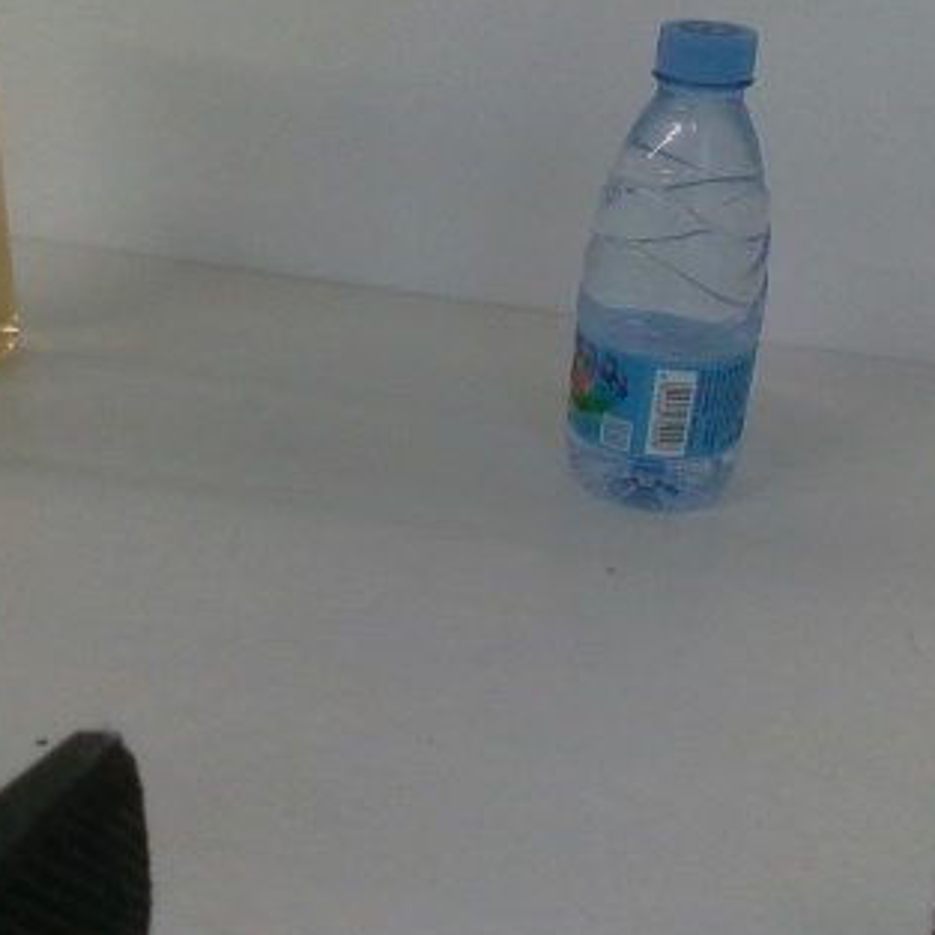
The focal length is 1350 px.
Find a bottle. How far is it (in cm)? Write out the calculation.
Position in the image: (673, 291)
Edges: (637, 506), (717, 26)
Size in pixels = sqrt((717 - 637)**2 + (506 - 26)**2) = 487 px
True size ~ 16.8 cm
Depth = focal length * true size / size in pixels = 1350 * 16.8 / 487 = 46.6 cm
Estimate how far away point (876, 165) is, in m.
0.597
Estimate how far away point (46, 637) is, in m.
0.404
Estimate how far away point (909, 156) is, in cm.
59.3
